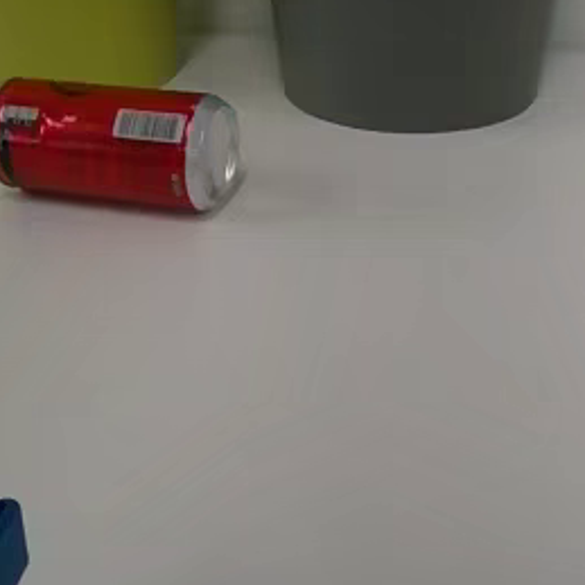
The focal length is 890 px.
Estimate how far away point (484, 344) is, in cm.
31.8
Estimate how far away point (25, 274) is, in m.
0.359
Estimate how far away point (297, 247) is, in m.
0.378
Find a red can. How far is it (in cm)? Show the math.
Location: (68, 138)
Edge pixels: (107, 199), (118, 87)
Size in the image = √((118 - 107)² + (199 - 87)²) = 113 px
True size ≈ 5.0 cm
Depth = focal length × true size / size in the image = 890 × 5.0 / 113 = 39.4 cm
